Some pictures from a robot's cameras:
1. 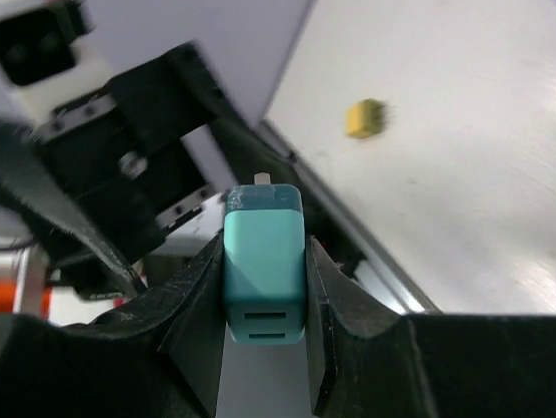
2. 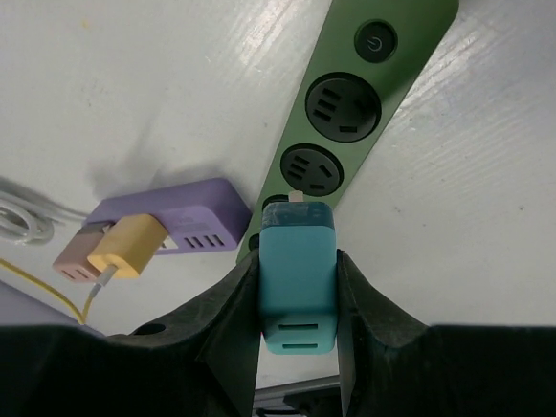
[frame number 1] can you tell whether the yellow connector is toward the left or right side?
right

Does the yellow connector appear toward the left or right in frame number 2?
left

